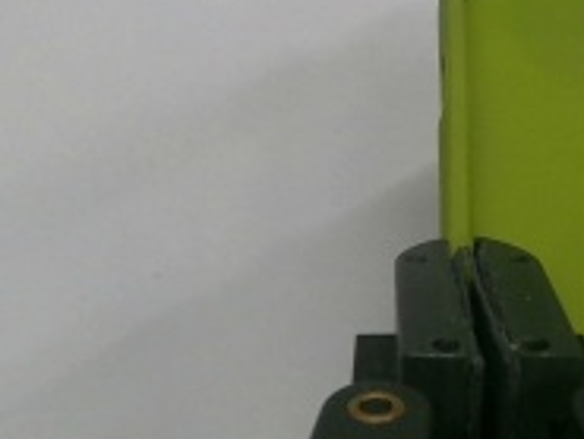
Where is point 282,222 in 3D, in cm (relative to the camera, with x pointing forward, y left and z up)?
(17.1, 0.2, -0.1)

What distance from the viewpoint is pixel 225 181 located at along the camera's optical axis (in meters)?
0.178

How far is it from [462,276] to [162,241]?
0.324 feet

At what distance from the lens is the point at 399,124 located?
0.597 ft

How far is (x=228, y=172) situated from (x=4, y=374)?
2.71 inches

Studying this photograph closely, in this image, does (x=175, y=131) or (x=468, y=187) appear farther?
(x=175, y=131)

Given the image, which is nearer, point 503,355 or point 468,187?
point 503,355

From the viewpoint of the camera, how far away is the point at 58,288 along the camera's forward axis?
0.549 feet

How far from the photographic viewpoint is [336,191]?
17.4cm

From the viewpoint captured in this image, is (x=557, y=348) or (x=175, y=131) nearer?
(x=557, y=348)

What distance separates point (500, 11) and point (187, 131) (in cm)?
9.2

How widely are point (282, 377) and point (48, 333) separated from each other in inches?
2.12

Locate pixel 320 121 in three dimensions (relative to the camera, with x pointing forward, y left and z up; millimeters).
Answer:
(185, -8, 26)

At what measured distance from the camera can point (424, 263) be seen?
91mm

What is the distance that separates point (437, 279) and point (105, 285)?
0.101m

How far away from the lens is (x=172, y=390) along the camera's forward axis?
15.2 cm

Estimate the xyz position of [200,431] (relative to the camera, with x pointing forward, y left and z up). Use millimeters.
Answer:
(147, 19, -45)

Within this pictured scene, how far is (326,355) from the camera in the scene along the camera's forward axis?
15.2 centimetres

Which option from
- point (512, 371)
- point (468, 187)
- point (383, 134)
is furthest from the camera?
point (383, 134)

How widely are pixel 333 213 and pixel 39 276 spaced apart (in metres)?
0.070

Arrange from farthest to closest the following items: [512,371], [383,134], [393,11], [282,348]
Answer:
1. [393,11]
2. [383,134]
3. [282,348]
4. [512,371]

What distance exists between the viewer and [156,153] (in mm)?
185

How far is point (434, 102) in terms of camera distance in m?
0.185
